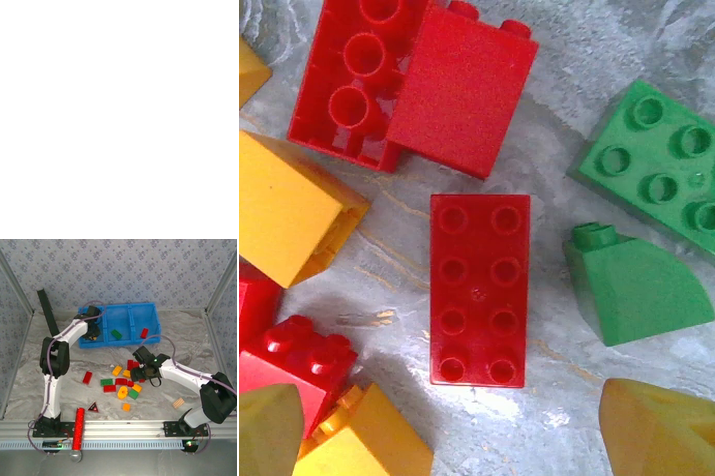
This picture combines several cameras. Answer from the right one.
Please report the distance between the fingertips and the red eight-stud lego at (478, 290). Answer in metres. 0.043 m in a straight line.
